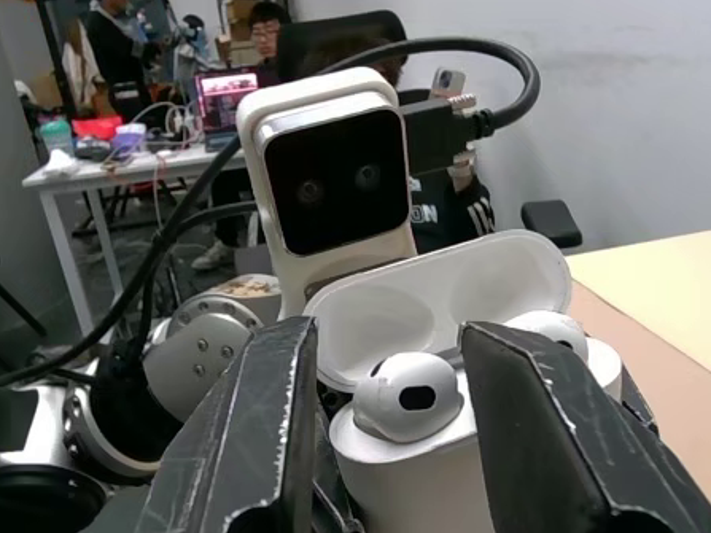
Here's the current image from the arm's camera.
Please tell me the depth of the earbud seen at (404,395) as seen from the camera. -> Approx. 12.9 centimetres
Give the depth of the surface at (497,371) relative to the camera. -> Approx. 8.3 centimetres
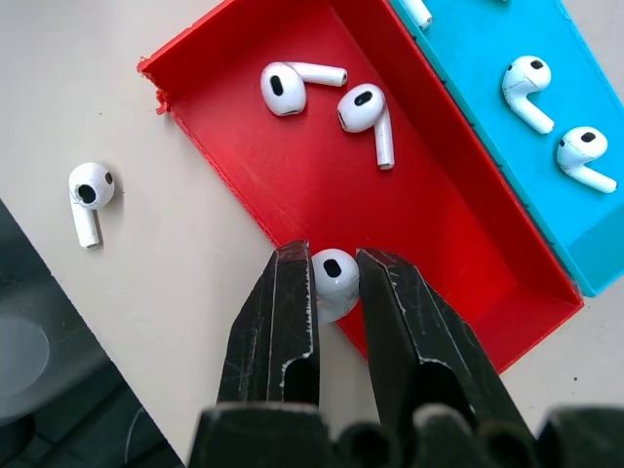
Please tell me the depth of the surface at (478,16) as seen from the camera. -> Approx. 14.2 centimetres
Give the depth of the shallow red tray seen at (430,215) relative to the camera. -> Approx. 14.8 centimetres
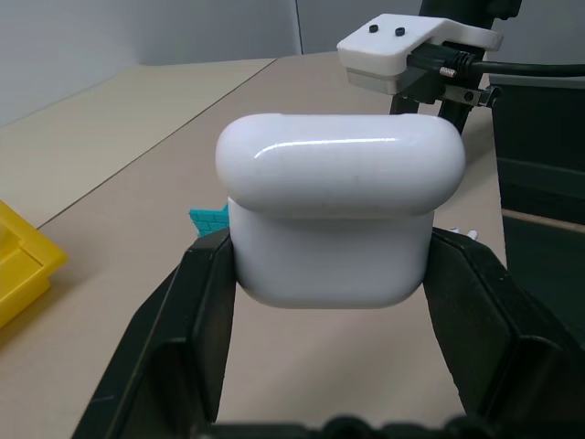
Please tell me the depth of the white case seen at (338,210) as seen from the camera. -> Approx. 7.1 centimetres
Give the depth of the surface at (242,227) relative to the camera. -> Approx. 8.4 centimetres
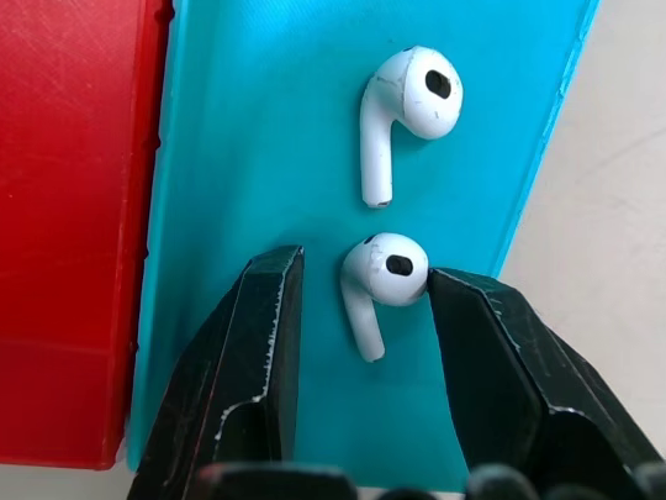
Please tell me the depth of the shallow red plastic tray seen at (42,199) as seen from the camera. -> Approx. 9.3 centimetres
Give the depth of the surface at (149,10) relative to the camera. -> Approx. 7.6 centimetres
